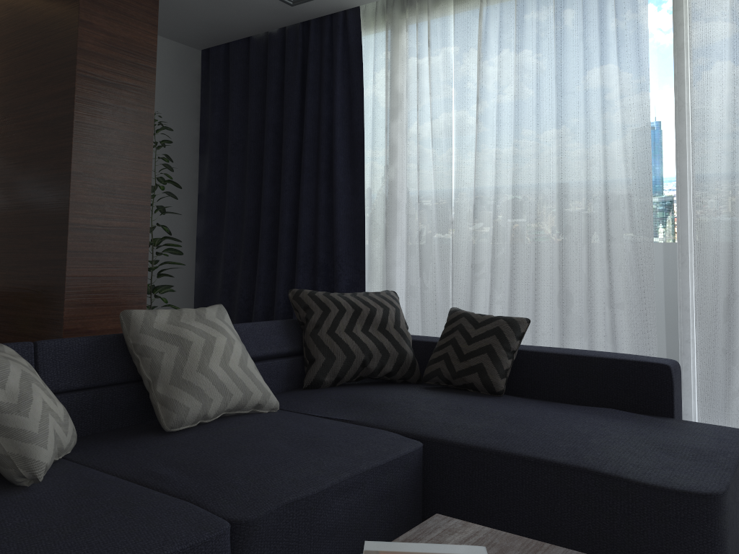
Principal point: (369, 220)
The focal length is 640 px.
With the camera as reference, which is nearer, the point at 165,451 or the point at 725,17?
the point at 165,451

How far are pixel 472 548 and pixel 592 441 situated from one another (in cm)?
101

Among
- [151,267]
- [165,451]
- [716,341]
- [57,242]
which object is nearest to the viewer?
[165,451]

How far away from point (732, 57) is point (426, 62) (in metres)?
1.70

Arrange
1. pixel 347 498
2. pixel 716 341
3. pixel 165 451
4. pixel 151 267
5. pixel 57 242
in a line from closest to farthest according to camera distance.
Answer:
1. pixel 347 498
2. pixel 165 451
3. pixel 716 341
4. pixel 57 242
5. pixel 151 267

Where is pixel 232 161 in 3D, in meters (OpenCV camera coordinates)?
(-1.03, -0.44, 4.77)

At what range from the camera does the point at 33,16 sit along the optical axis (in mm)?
3395

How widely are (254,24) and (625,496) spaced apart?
382 centimetres

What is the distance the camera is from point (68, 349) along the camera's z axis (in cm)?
205

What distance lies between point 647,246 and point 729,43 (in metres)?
1.00

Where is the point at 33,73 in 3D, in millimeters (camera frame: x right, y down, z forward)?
(-1766, -769, 3351)

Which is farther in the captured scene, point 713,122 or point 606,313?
point 606,313

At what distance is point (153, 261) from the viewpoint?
4043mm

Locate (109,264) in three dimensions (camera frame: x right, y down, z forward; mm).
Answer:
(-1316, 224, 3225)

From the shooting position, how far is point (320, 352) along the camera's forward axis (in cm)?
283

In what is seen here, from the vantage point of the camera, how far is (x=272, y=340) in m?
2.82

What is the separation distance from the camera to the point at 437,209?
151 inches

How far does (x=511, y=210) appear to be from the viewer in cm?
355

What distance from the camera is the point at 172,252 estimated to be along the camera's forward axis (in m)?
4.13

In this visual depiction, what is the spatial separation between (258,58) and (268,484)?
12.0ft

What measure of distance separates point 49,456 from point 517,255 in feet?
8.33

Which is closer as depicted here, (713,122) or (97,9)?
(713,122)

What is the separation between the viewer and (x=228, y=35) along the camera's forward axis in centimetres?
473
